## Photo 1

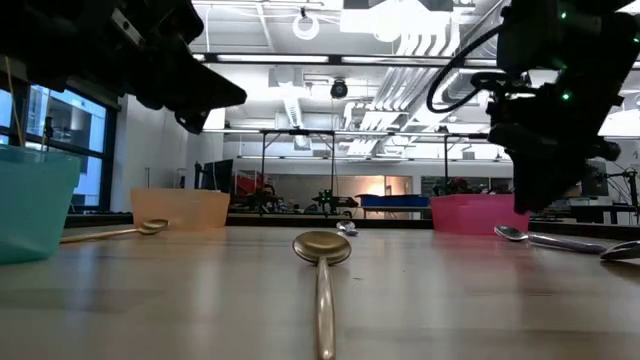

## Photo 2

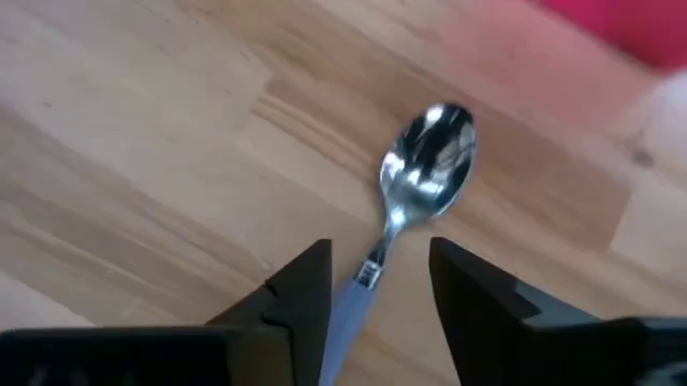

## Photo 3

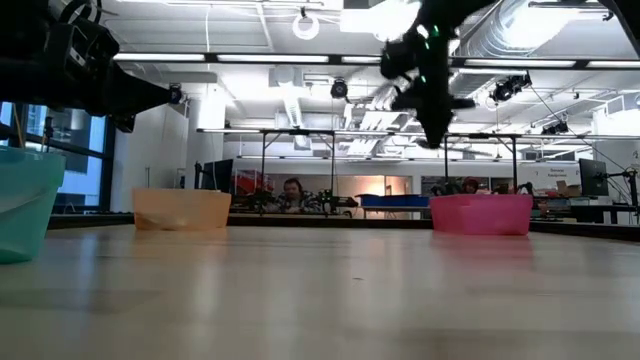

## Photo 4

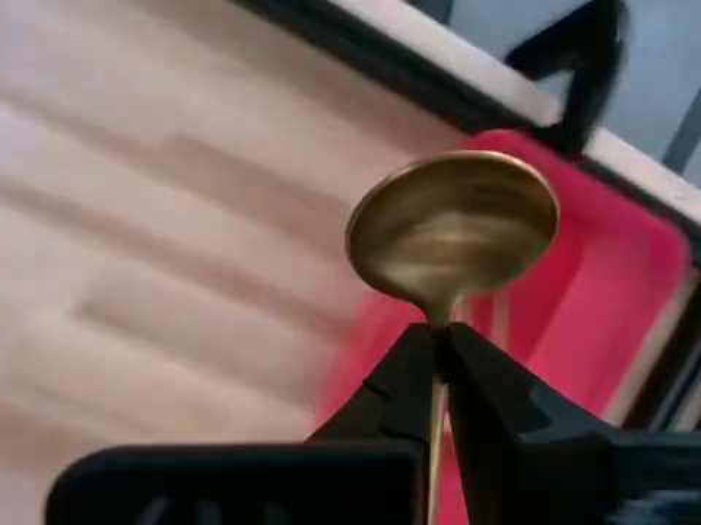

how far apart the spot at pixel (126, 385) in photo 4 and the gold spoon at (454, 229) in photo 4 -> ~0.248 m
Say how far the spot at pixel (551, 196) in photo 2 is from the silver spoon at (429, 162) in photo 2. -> ~0.063 m
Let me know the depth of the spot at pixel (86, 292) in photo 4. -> ~0.271 m
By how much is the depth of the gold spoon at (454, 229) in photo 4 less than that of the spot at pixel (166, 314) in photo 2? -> 0.046 m
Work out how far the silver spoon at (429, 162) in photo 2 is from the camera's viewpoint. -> ~0.145 m
